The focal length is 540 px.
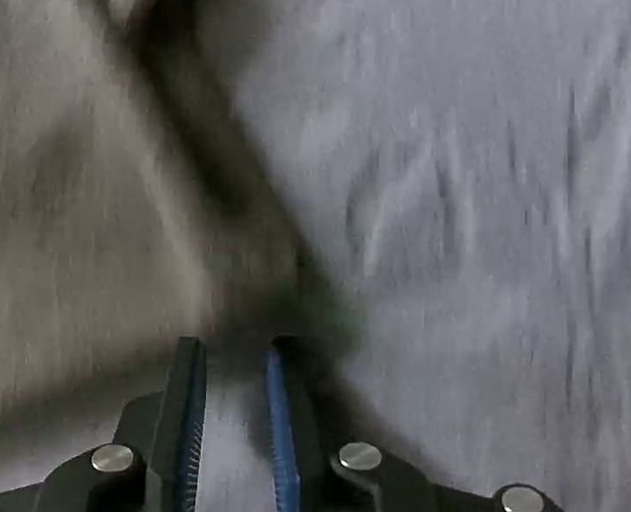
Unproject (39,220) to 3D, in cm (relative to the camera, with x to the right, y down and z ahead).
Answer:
(-8.4, -1.0, 14.8)

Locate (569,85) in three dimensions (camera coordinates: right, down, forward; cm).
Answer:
(5.0, -3.1, 9.2)

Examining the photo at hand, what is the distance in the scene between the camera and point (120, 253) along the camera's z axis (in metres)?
0.136

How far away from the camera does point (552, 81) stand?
0.093 meters

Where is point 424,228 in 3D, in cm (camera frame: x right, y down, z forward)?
(2.2, -0.5, 10.8)

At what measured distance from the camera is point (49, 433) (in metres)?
0.157

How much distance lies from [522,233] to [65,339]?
0.414 ft

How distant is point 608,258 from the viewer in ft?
0.300

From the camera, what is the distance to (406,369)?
0.113 m

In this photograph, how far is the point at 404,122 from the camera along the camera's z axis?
0.355 ft

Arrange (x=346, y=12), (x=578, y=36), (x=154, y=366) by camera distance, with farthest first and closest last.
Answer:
(x=154, y=366), (x=346, y=12), (x=578, y=36)

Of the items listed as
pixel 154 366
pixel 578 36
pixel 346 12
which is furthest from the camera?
pixel 154 366

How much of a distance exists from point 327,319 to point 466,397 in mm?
35

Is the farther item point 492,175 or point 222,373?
point 222,373

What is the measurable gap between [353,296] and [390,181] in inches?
1.02

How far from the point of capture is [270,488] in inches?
4.91

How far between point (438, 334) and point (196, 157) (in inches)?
2.67

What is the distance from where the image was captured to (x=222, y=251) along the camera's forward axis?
0.117 metres

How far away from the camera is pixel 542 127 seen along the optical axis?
95 mm

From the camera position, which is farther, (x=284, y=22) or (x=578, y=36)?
(x=284, y=22)

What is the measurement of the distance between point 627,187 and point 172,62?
107 mm
